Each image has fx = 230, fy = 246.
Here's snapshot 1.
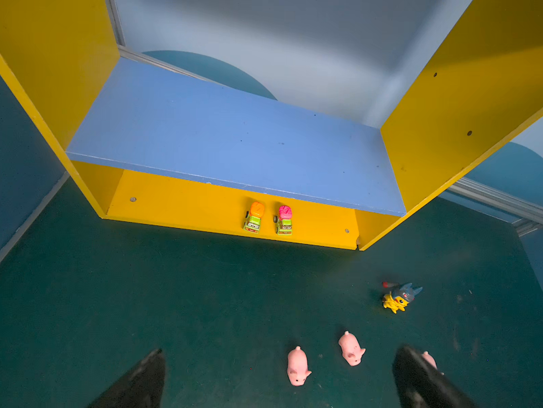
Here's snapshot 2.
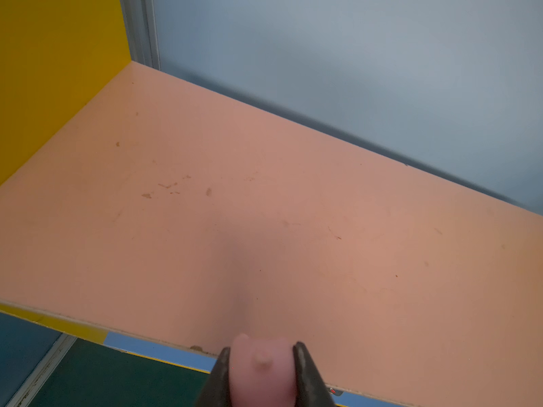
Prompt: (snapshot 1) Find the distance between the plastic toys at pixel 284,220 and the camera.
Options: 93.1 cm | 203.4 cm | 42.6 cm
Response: 42.6 cm

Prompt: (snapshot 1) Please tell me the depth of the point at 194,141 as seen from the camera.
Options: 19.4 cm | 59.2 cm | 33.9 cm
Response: 33.9 cm

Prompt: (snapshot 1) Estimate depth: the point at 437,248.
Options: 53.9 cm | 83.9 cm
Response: 53.9 cm

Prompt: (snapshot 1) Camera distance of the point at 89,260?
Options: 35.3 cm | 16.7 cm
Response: 35.3 cm

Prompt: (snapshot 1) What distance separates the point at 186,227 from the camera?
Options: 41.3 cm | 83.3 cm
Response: 41.3 cm

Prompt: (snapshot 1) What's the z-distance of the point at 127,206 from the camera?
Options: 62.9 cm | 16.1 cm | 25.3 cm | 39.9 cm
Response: 39.9 cm

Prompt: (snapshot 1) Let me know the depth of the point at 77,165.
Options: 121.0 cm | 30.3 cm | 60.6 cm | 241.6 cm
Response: 30.3 cm

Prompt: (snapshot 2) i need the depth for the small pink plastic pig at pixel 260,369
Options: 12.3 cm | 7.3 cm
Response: 7.3 cm

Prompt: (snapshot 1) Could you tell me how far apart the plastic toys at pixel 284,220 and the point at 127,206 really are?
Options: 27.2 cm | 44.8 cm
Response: 27.2 cm

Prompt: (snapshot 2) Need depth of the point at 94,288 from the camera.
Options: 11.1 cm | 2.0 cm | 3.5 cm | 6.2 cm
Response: 11.1 cm

